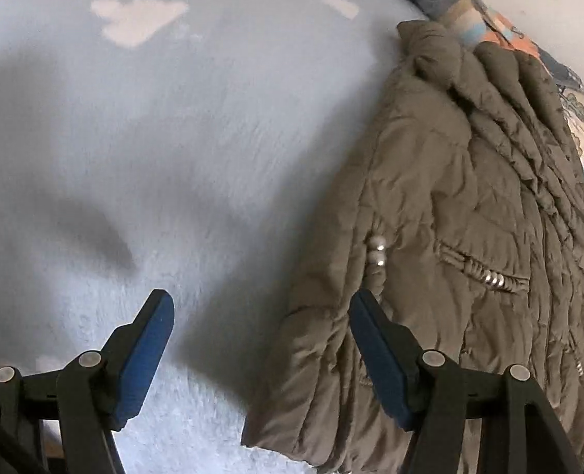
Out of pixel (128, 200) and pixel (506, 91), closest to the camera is pixel (128, 200).
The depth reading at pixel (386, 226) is 0.18 meters.
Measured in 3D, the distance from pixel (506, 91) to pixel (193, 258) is 0.39 meters.
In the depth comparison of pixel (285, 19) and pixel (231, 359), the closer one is pixel (231, 359).
